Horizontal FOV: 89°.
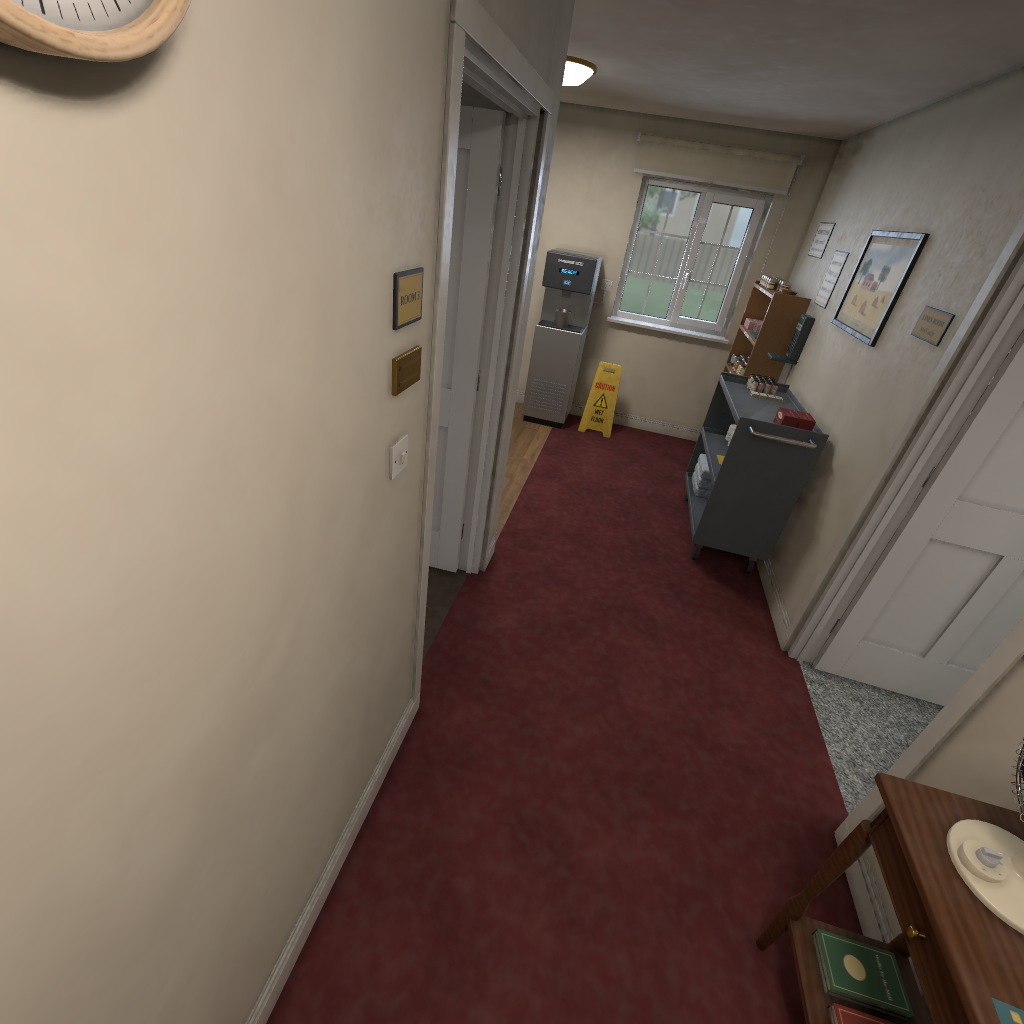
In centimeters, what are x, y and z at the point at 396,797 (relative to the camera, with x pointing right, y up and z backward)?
(-38.7, -95.7, -173.7)

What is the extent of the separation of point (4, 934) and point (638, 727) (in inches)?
76.49

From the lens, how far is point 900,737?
2.250 m

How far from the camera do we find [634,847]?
1707 millimetres

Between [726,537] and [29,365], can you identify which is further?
[726,537]

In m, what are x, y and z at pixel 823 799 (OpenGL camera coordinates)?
(1.171, -1.080, -1.949)

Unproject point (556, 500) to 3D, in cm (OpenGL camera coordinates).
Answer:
(30.9, 8.0, -360.6)

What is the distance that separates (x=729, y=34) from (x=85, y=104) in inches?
99.49

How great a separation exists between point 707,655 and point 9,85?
270.3cm

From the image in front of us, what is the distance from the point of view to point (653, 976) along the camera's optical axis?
1424 mm

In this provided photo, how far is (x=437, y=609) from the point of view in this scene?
2.526 meters

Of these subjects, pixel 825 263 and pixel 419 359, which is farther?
pixel 825 263

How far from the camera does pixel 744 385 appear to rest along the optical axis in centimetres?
342.4

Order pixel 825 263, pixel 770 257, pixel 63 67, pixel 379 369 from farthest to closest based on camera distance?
pixel 770 257
pixel 825 263
pixel 379 369
pixel 63 67

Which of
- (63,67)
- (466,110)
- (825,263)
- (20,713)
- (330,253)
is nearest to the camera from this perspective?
(63,67)

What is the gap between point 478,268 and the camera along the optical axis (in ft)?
6.565

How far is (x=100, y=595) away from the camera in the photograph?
0.531m

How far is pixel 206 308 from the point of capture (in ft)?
1.886

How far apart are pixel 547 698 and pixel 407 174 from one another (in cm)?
188.5

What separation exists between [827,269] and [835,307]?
1.569 ft

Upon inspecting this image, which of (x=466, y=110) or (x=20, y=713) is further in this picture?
(x=466, y=110)

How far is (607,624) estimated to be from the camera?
8.541 feet

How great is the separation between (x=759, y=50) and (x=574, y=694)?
2.792 meters
